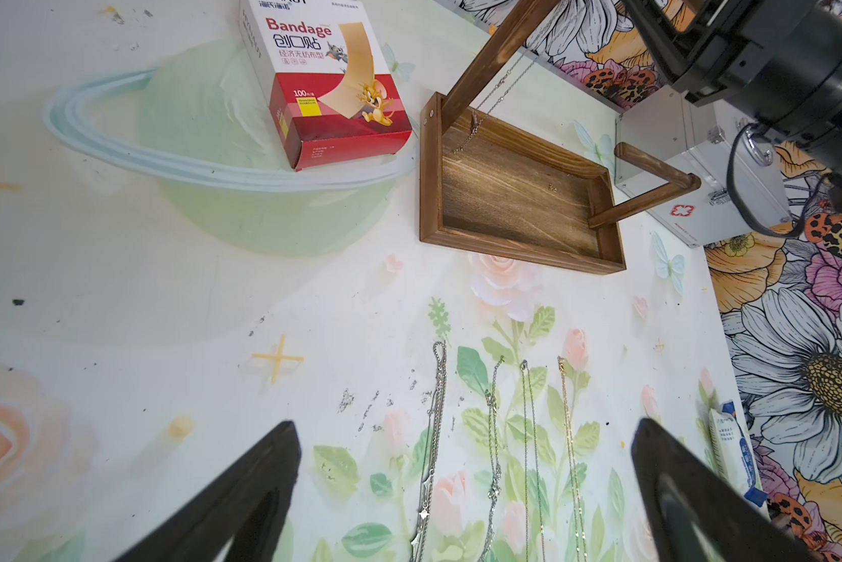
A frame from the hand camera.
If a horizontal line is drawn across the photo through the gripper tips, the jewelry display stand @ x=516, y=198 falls above it.
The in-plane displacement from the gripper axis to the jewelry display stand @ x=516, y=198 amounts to 0.060 metres to the right and 0.057 metres down.
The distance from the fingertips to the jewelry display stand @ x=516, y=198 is 0.367 metres.
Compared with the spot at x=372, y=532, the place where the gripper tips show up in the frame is higher.
